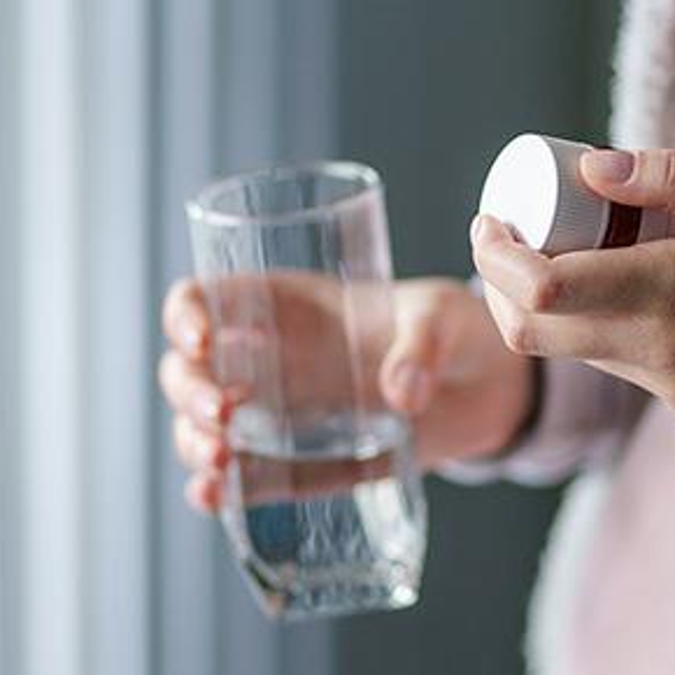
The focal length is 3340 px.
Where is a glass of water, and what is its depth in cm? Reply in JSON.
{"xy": [310, 387], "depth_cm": 116.7}
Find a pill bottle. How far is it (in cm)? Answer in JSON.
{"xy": [562, 201], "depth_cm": 92.5}
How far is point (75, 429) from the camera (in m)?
1.560
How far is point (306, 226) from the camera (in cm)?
114.0
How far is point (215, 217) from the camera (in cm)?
113.9
